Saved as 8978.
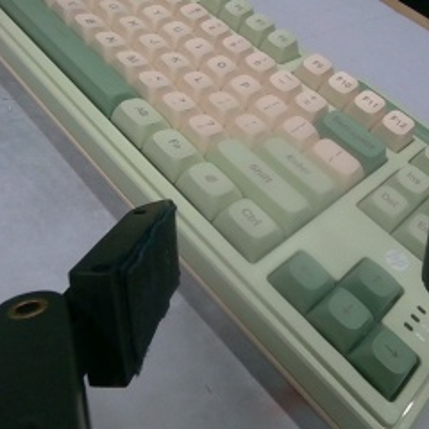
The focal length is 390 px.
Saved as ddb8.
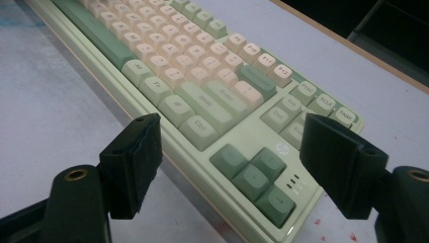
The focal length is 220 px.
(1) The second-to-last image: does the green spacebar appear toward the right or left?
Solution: Left.
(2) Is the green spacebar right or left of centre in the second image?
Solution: Left.
